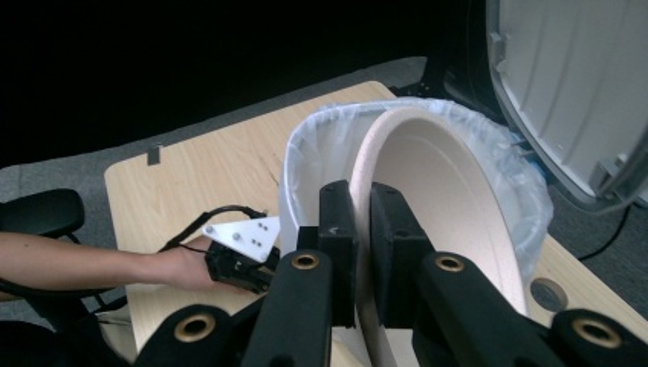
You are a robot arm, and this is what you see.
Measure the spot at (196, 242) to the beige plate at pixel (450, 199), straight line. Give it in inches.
12.6 inches
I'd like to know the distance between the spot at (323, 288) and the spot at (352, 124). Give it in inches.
11.3 inches
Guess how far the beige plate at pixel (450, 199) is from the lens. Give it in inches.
7.8 inches
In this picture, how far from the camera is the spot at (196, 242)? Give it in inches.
16.1 inches
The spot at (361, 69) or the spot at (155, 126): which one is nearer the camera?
the spot at (155, 126)
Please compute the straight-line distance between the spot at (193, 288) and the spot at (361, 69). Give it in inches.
66.0 inches
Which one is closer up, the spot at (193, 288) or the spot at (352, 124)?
the spot at (352, 124)
